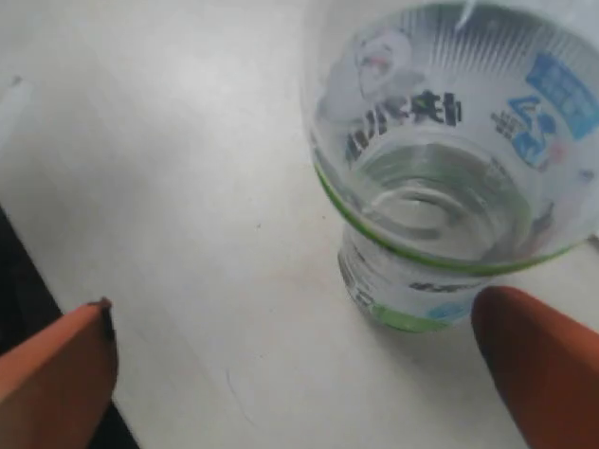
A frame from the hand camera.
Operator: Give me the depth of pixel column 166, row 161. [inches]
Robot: About 10.8 in from the camera.
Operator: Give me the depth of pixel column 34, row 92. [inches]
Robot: About 12.0 in from the camera.
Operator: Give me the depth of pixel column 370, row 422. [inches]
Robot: About 8.4 in from the camera.
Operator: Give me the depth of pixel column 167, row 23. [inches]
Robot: About 12.3 in from the camera.
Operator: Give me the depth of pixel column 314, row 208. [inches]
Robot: About 9.9 in from the camera.
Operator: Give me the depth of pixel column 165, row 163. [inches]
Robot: About 10.8 in from the camera.
